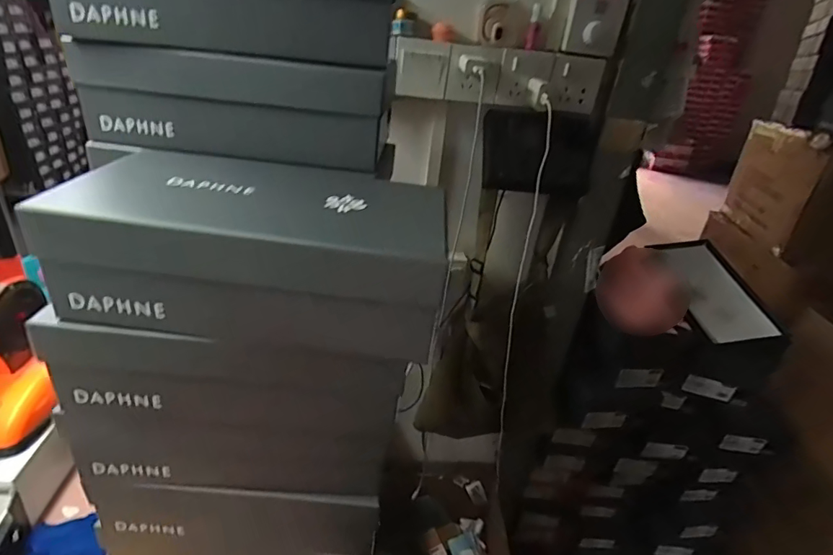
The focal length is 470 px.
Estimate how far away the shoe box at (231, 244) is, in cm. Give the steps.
Edges: (18, 223), (446, 272)
Real size ≈ 37.1 cm
Size in the image = √((446 - 18)² + (272 - 223)²) = 431 px
Distance = focal length · real size / size in the image = 470 · 37.1 / 431 = 40.5 cm
